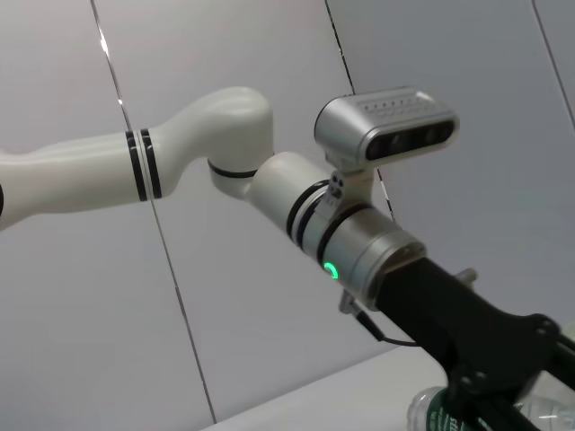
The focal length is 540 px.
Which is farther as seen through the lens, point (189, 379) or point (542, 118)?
point (189, 379)

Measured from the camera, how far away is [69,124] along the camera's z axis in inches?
31.78

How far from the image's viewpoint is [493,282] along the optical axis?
0.797 m

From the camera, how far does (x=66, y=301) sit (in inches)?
30.45

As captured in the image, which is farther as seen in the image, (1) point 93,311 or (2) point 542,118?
(1) point 93,311

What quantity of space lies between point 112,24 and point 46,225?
32.7 centimetres

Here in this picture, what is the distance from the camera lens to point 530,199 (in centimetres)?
69.7

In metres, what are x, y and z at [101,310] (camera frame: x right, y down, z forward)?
(-0.276, 0.135, 0.789)

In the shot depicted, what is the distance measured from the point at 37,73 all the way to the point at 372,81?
524mm

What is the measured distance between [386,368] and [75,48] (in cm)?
68.0

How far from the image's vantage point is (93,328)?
0.782 meters

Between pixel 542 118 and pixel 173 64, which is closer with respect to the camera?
pixel 542 118

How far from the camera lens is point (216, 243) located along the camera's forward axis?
0.860 meters

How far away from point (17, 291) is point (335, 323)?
1.583 ft

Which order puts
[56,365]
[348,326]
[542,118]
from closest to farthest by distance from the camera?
[542,118] → [56,365] → [348,326]

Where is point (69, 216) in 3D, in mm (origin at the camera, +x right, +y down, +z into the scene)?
(-321, 0, 786)

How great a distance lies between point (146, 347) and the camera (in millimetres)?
804

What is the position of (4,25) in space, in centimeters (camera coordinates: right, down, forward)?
(-41.9, -27.8, 79.6)

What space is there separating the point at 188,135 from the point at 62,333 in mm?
457

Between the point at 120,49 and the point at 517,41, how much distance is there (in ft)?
1.867

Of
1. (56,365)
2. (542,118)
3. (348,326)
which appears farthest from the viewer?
(348,326)

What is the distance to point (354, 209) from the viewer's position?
0.395 metres

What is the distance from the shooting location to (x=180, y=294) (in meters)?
0.832
